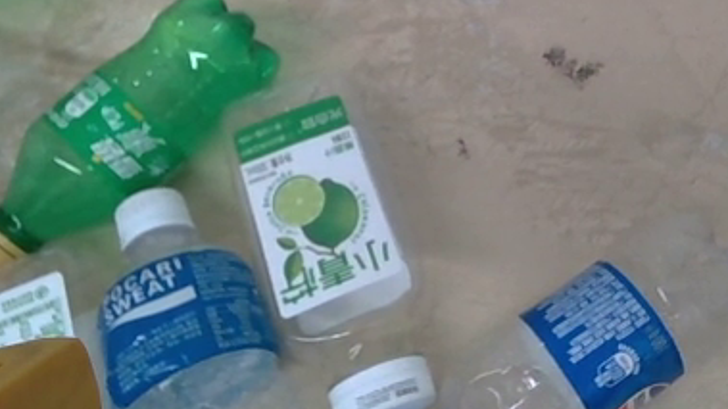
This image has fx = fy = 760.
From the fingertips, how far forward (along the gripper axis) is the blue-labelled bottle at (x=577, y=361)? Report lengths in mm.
~132 millimeters

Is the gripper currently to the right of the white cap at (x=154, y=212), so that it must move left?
yes

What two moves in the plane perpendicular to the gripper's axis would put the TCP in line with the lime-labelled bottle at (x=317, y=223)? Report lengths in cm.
6.7 centimeters to the left, 11.7 centimeters down

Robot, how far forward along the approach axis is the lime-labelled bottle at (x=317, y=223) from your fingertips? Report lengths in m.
~0.193 meters

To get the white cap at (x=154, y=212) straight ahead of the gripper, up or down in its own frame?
down

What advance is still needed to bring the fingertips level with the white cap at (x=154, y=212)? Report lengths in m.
~0.197 meters

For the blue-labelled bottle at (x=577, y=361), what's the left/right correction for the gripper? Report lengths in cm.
3.7 centimeters to the right

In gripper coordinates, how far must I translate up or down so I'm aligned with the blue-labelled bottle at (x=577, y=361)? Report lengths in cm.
13.2 centimeters down

